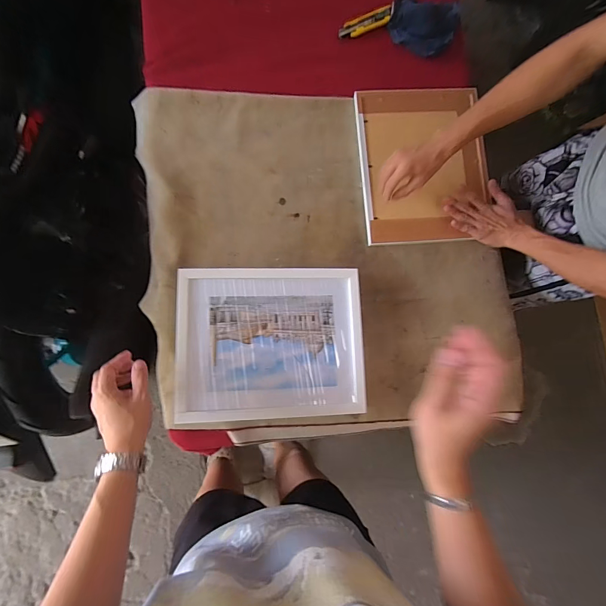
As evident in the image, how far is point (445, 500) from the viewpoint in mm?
348

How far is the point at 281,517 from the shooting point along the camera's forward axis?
498mm

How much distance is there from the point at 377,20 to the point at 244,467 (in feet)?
4.617

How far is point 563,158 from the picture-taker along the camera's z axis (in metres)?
0.686

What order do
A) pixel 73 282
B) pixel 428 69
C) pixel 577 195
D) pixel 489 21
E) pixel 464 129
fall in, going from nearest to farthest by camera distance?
1. pixel 464 129
2. pixel 577 195
3. pixel 428 69
4. pixel 73 282
5. pixel 489 21

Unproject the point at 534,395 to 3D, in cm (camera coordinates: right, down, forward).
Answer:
(96.1, 38.5, 142.7)

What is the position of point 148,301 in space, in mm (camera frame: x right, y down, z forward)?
(-298, -3, 664)

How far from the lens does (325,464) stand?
1.380 meters

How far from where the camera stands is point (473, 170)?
0.726 m

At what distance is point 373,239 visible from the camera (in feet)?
2.291

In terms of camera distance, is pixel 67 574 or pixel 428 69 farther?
pixel 428 69

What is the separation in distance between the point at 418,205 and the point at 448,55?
359 mm

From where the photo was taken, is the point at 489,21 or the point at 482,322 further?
the point at 489,21

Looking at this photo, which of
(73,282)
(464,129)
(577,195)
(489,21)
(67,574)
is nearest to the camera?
(67,574)

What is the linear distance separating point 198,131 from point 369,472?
1.246 m

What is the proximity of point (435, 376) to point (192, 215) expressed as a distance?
528mm

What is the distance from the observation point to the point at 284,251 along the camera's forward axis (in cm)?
68.6

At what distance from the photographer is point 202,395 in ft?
1.922

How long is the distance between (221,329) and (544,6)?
6.733 ft

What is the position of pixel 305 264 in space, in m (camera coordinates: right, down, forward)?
(0.004, -0.077, 0.685)

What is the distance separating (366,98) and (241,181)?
0.314 meters

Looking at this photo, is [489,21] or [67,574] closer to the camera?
[67,574]

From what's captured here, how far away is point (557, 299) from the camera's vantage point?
747 millimetres
